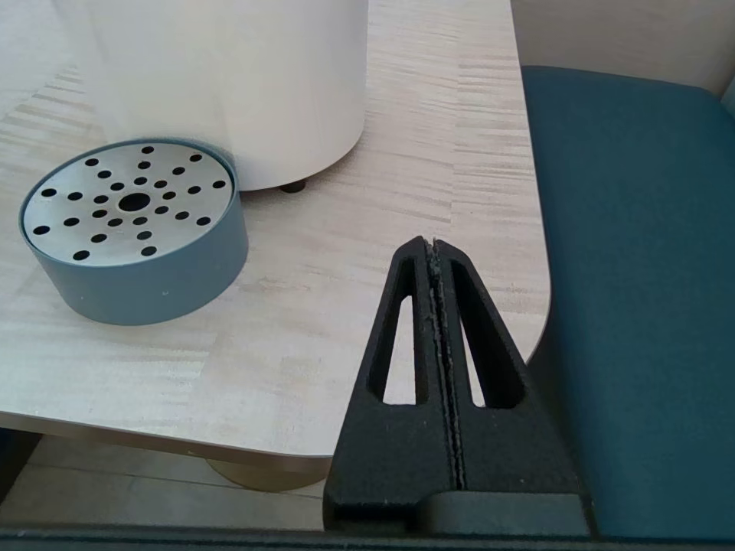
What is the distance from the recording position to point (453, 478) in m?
0.071

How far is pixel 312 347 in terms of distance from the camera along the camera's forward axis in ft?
0.935

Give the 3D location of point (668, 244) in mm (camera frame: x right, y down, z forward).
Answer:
(449, -46, 717)

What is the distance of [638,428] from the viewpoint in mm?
523

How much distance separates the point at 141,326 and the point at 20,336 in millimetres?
66

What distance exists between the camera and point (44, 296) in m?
0.305

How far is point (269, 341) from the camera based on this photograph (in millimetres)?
287

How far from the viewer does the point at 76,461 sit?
38.85 inches

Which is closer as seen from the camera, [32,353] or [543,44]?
[32,353]

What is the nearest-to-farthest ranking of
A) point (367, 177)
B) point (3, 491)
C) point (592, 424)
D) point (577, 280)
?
1. point (367, 177)
2. point (592, 424)
3. point (577, 280)
4. point (3, 491)

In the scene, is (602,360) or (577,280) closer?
(602,360)

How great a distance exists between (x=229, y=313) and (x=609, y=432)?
0.434 m

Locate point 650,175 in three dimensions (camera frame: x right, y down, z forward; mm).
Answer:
(490, -173, 834)

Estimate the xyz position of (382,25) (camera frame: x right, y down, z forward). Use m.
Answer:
(0.018, -0.303, 0.596)

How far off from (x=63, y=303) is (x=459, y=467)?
0.994ft

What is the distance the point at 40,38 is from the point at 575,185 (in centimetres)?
77.1

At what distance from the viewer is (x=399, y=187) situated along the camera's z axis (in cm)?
38.6

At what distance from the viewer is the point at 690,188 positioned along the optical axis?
80.8 centimetres

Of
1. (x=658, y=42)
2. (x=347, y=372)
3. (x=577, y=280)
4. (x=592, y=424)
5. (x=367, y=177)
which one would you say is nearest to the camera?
(x=347, y=372)

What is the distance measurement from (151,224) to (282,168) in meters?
0.103

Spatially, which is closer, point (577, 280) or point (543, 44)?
point (577, 280)

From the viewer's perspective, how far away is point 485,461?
0.072 metres

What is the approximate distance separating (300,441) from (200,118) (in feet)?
0.692
